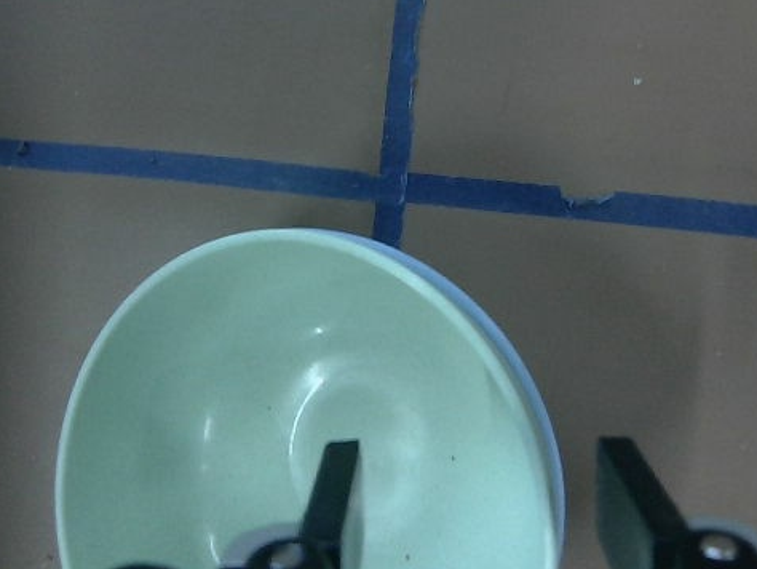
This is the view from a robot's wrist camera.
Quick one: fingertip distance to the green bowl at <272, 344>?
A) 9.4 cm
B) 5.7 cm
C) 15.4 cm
A)
